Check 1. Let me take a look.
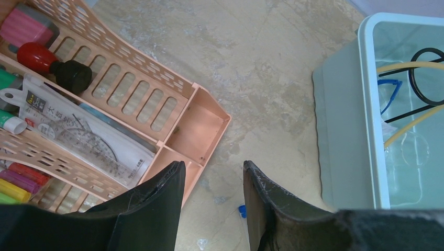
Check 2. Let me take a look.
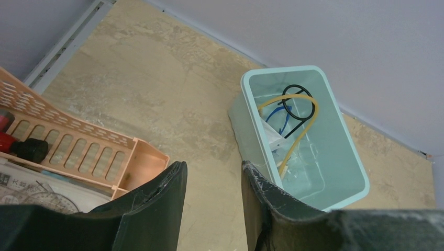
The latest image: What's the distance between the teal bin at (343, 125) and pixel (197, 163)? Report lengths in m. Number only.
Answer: 0.319
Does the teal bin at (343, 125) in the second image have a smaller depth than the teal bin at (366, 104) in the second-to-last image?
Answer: nope
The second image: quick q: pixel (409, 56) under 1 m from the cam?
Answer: yep
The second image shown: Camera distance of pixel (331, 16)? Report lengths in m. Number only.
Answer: 0.474
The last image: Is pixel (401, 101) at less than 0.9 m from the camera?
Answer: yep
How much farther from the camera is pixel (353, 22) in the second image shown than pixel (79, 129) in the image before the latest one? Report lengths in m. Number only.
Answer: 0.183
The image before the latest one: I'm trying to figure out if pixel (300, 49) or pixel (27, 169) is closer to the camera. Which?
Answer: pixel (27, 169)
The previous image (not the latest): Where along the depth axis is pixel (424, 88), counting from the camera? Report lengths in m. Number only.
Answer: 0.376
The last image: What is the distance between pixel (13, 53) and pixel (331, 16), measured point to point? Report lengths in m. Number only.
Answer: 0.617
